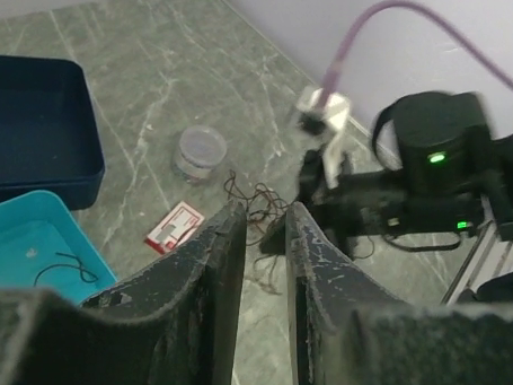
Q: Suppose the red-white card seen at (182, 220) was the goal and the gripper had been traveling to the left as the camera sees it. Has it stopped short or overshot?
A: stopped short
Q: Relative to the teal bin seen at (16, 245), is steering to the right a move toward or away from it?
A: away from
